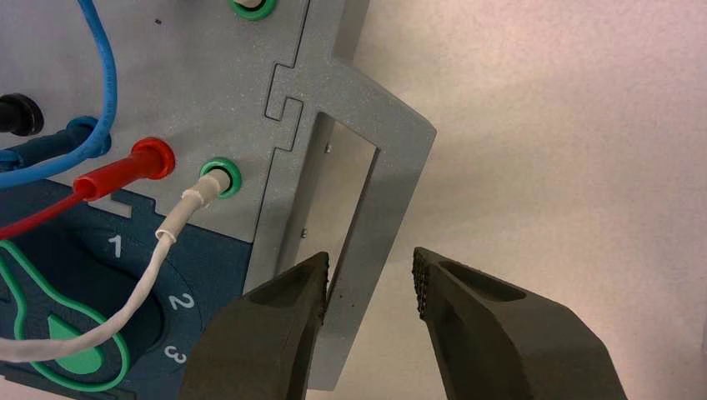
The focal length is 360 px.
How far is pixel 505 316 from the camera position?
0.259 feet

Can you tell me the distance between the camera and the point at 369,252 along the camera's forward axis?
0.420 ft

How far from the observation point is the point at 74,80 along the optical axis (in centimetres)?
11.4

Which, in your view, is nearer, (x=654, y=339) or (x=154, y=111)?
(x=154, y=111)

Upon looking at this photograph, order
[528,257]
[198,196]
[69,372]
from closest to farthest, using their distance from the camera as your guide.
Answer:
[198,196] → [69,372] → [528,257]

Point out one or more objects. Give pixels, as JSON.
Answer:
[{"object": "grey handle", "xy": [367, 157]}]

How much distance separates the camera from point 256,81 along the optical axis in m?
0.110

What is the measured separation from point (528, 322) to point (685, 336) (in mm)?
228

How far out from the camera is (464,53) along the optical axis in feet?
0.564

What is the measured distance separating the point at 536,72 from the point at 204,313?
0.187 meters

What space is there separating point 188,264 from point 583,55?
200 millimetres

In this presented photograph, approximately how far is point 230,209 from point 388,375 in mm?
188

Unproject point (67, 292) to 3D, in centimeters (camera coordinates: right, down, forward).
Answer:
(-9.6, 3.1, 12.0)

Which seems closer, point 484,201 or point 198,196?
point 198,196

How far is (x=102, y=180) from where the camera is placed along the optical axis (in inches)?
3.66

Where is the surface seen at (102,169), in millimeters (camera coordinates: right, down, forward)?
(-67, -9, 96)

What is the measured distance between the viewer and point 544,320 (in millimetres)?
77

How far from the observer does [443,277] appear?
10.7 centimetres
